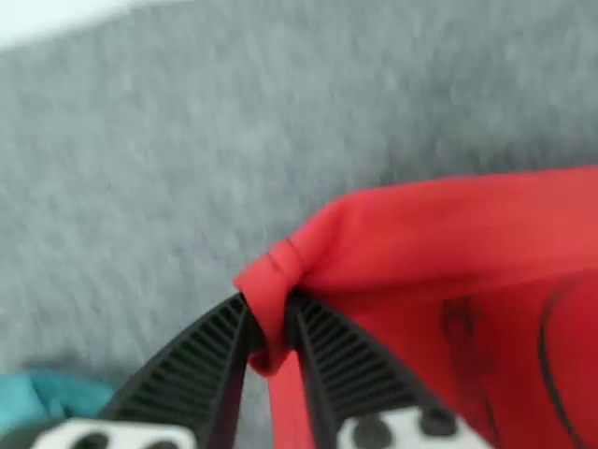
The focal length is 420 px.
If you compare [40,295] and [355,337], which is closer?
[355,337]

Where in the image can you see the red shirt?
(439,253)

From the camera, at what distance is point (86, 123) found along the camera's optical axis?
247 millimetres

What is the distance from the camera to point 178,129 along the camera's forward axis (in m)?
0.235

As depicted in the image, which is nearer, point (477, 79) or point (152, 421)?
point (152, 421)

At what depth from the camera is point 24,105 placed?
25.8 centimetres

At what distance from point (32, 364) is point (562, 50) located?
0.307 m

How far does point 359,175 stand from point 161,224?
0.105 m

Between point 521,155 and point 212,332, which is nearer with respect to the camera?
point 212,332

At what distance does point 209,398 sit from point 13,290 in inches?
7.48

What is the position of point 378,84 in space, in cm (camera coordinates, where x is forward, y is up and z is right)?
(22.3, 7.4, 4.3)

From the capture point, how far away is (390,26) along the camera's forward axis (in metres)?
0.232

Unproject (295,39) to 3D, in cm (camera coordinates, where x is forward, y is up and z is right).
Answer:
(24.0, 10.5, -0.1)

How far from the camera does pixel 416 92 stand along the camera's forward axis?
0.218 meters

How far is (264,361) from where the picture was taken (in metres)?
0.130

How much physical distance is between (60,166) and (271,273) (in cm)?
17.5

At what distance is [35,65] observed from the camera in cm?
26.7

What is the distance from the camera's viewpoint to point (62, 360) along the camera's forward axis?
20.7cm
